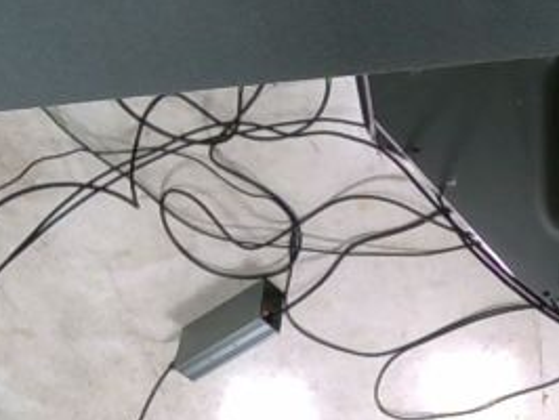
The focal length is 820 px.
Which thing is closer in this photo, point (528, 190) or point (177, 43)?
point (177, 43)

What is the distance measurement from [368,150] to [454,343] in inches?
17.44

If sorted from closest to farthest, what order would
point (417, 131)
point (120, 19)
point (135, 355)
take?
point (120, 19) → point (417, 131) → point (135, 355)

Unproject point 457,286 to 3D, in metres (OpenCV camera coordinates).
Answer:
(0.307, 0.132, 1.394)

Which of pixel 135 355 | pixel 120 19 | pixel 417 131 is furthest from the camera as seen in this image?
pixel 135 355

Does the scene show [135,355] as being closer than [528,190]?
No

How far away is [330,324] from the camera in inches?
58.00

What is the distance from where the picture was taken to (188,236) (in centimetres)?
138.3

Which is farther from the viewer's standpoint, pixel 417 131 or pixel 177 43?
pixel 417 131

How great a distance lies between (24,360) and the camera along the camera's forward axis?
5.269 feet

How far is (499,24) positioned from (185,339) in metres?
1.349

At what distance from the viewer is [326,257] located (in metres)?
1.381

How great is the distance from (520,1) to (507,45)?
0.011m

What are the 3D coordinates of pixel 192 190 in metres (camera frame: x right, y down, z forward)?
(-0.129, -0.028, 1.324)

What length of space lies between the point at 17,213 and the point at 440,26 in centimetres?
126.7

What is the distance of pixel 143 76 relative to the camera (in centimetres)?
20.6

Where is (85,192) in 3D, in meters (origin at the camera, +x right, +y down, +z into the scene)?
(-0.290, -0.023, 1.338)

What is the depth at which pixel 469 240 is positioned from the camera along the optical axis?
36.74 inches

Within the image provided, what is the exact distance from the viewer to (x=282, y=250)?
1382mm

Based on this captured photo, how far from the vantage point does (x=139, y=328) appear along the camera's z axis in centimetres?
152.6

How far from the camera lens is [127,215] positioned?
136.8 cm

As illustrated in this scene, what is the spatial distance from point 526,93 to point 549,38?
671mm

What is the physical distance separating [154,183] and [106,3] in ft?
3.729
